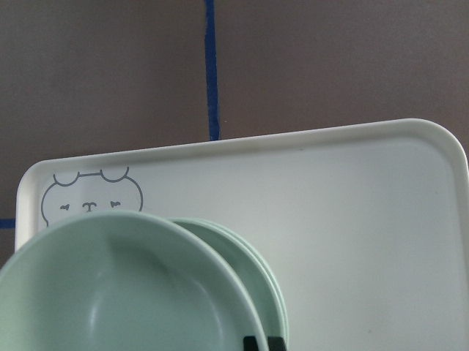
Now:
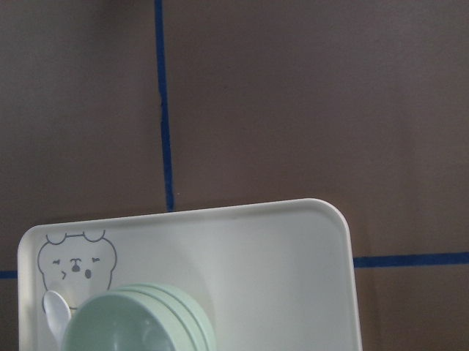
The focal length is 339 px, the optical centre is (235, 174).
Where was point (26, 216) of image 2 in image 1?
[29, 152]
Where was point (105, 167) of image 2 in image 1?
[131, 91]
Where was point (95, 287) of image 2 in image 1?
hidden
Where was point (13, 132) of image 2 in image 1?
[18, 54]
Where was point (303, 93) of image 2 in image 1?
out of view
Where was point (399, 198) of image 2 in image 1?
out of view
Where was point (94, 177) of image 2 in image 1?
[117, 103]
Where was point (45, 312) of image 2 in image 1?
hidden
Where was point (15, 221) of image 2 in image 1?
[15, 158]
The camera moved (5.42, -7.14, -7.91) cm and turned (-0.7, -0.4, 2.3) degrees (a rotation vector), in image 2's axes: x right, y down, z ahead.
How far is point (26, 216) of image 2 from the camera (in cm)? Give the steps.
Same point in image 1: (29, 152)
Lens distortion: small
With the camera's turn undone = (29, 152) rotated by (0.7, 0.4, -2.3) degrees = (31, 156)
Parallax in y = 156 - 216 = -60 px
Pixels from centre = 156 - 174 = -18 px
Depth = (focal length * move down - pixels from centre * move ahead) / parallax = (339 * (-7.14) - (-18) * (-7.91)) / (-60) = (-2420.46 - 142.38) / (-60) = -2562.84 / (-60) = 42.7 cm
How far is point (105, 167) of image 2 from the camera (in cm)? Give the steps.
Same point in image 1: (131, 91)
Lens distortion: small
With the camera's turn undone = (131, 91) rotated by (0.7, 0.4, -2.3) degrees = (130, 91)
Parallax in y = 91 - 167 = -76 px
Pixels from centre = 91 - 174 = -83 px
Depth = (focal length * move down - pixels from centre * move ahead) / parallax = (339 * (-7.14) - (-83) * (-7.91)) / (-76) = (-2420.46 - 656.53) / (-76) = -3076.99 / (-76) = 40.5 cm
